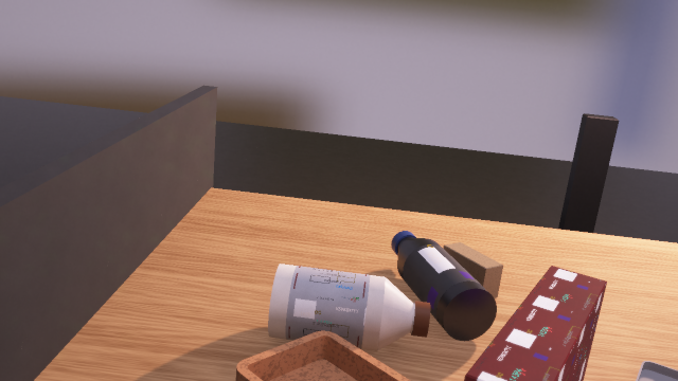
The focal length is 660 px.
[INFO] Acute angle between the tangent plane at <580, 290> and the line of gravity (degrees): 90
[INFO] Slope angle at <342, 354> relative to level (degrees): 89
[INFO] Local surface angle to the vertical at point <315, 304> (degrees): 29
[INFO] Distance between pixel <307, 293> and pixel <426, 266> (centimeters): 15.1
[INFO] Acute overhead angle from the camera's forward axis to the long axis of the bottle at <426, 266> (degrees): 17
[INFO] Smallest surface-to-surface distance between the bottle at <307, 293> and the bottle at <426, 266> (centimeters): 1.7
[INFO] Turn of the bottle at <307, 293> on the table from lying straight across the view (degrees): 5
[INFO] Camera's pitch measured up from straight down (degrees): 73
